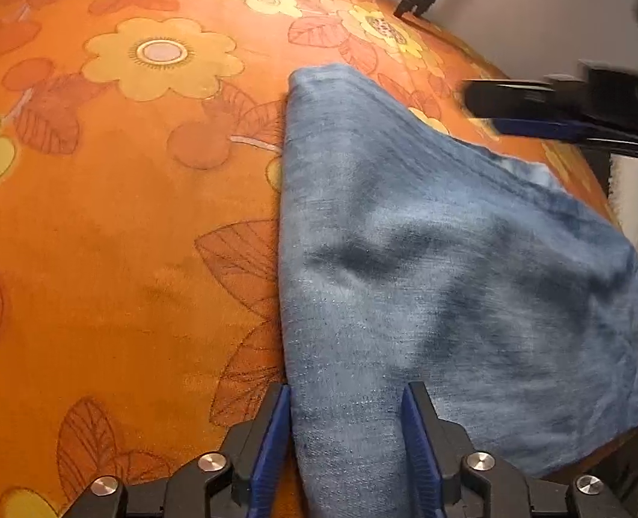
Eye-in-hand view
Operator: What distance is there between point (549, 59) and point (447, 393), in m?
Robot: 0.691 m
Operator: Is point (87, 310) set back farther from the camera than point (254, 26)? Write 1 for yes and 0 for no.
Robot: 0
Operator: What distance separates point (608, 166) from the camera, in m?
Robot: 0.581 m
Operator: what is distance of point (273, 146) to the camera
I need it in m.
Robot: 0.185 m
